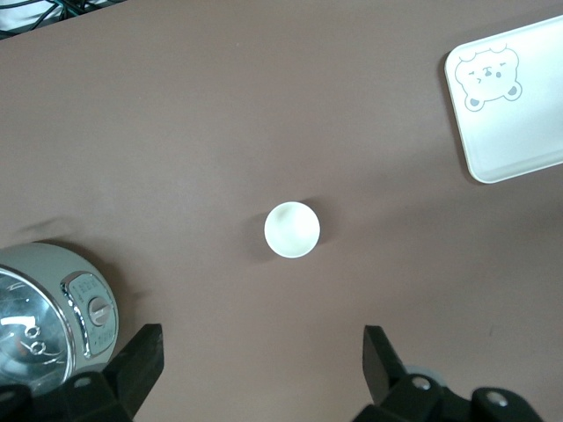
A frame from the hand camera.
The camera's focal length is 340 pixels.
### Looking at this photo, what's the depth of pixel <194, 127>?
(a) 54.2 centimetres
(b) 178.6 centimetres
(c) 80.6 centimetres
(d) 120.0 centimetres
a

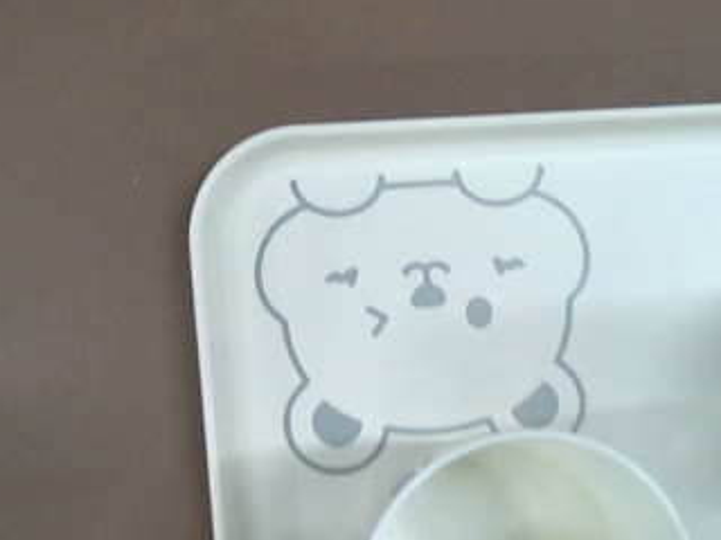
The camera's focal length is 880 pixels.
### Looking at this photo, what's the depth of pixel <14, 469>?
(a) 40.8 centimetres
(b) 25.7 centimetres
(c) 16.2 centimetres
b

